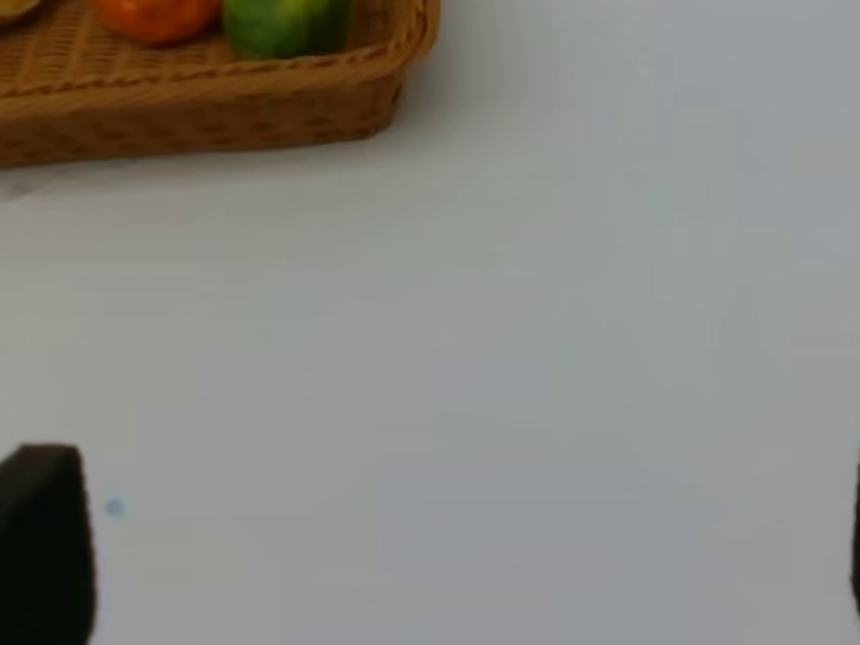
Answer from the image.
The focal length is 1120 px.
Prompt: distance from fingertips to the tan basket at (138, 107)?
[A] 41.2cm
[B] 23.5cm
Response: A

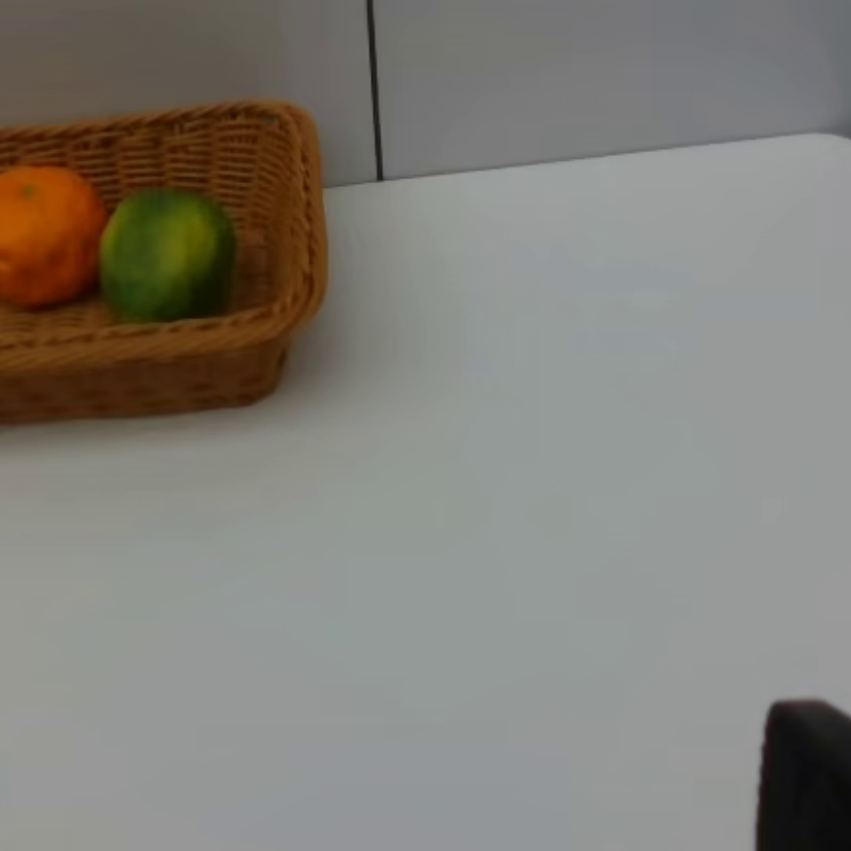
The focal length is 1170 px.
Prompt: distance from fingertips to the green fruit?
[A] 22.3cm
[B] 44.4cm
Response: B

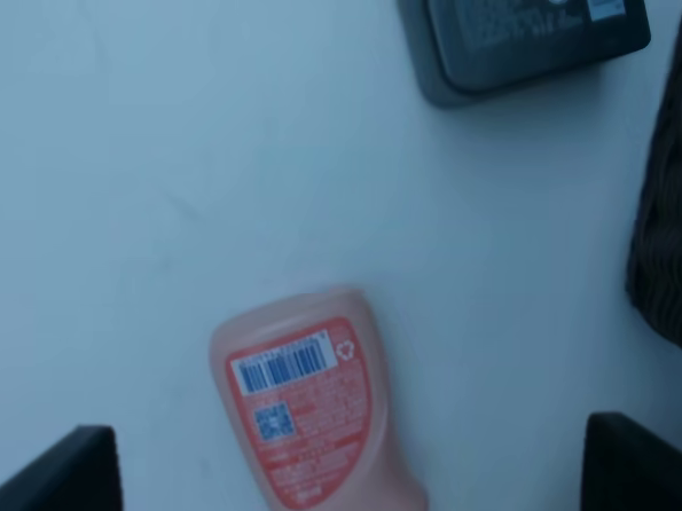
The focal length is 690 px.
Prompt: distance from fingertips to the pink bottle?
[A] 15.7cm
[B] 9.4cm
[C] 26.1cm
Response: B

